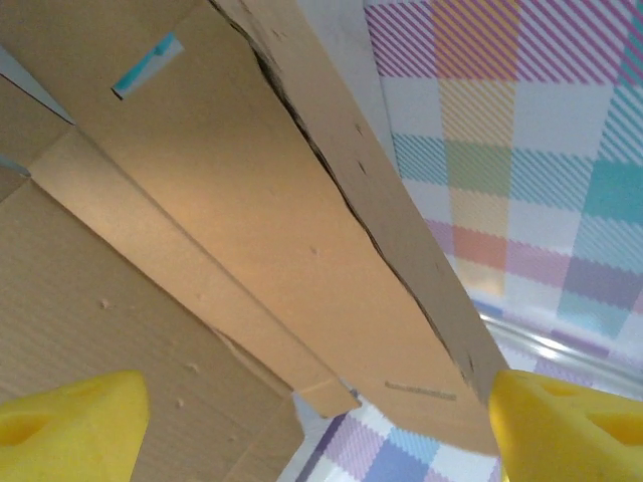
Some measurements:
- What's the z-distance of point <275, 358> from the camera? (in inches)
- about 13.1 inches
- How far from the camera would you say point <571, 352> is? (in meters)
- about 0.705 meters
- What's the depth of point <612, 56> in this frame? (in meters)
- about 0.350 meters
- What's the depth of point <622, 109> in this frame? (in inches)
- about 14.8 inches
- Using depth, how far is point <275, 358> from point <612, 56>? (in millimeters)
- about 400 millimeters
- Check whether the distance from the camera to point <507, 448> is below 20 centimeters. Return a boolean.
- true
